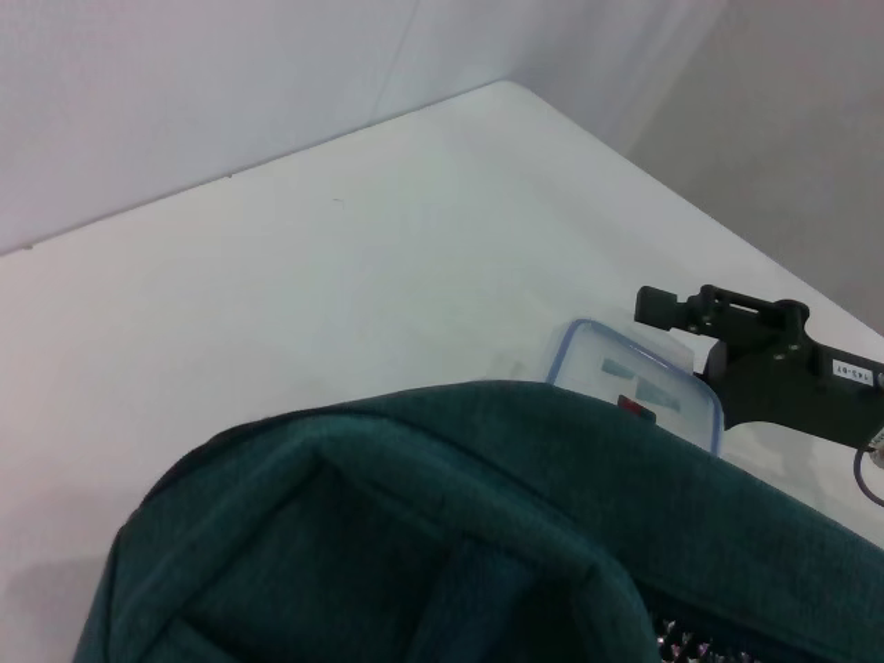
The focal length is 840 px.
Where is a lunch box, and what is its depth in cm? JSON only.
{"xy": [629, 388], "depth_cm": 52.1}
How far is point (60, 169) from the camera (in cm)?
37.6
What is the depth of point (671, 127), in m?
1.639
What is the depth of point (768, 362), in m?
0.493
